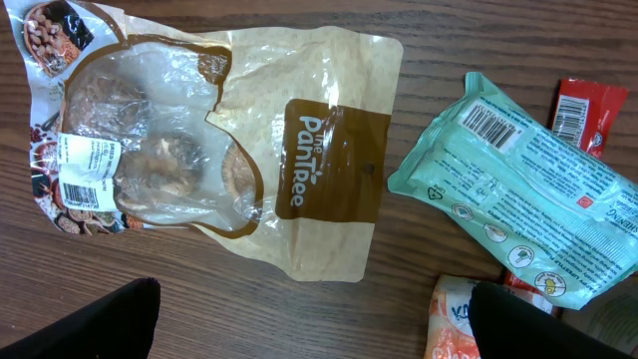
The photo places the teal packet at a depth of 6.6 in.
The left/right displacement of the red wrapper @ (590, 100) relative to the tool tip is 6.0 in right.
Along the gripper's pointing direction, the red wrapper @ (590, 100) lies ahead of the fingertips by 4.3 in.
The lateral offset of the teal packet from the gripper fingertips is 4.5 in right.
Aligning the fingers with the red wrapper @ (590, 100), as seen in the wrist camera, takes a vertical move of 1.4 in up.
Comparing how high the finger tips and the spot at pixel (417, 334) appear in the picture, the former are higher.
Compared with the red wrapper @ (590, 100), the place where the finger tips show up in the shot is lower.
